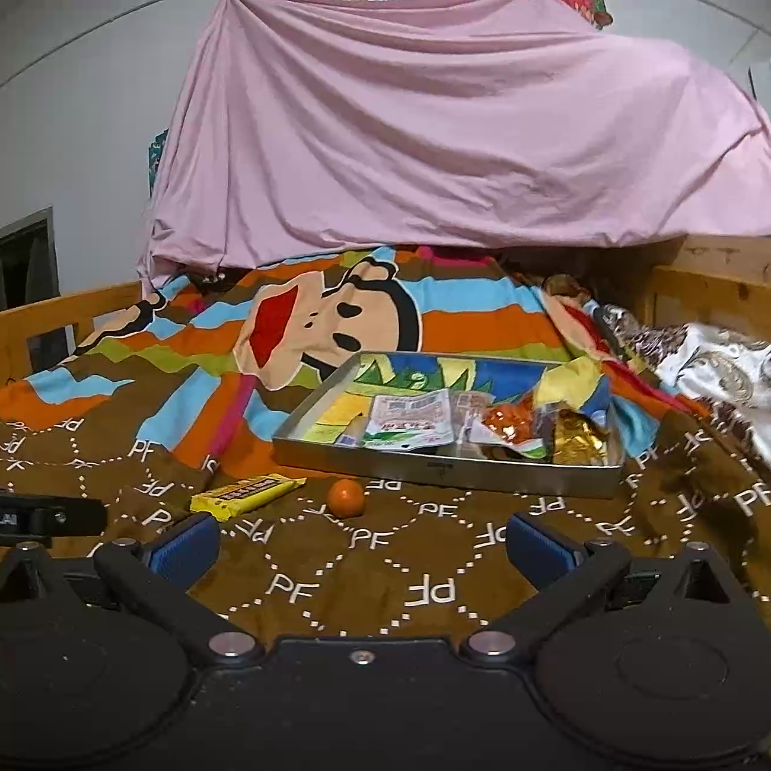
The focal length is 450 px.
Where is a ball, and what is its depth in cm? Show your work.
Location: (346, 497)
Opposite edges: (345, 477), (345, 518)
Span in pixels = 518 - 477 = 41 px
Real span ≈ 3.5 cm
Depth = focal length · real span / span in pixels = 450 · 3.5 / 41 = 38.4 cm
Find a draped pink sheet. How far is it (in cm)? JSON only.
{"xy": [447, 131], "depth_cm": 75.1}
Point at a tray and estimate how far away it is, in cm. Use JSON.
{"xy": [447, 469], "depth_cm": 39.4}
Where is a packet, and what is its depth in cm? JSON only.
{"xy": [245, 496], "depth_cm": 36.9}
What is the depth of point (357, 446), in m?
0.441
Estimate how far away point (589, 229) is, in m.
0.693
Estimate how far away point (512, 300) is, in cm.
69.3
